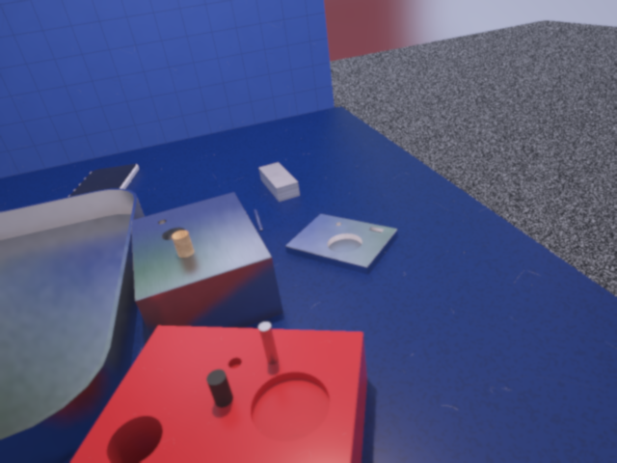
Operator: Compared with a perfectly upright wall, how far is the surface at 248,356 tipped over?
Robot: About 90°
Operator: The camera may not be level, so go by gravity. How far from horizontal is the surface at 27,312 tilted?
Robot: About 0°
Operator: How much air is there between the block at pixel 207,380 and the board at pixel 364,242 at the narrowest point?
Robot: About 11 centimeters
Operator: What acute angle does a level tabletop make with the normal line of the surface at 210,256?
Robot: About 90°
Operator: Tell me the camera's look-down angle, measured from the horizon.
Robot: About 31°
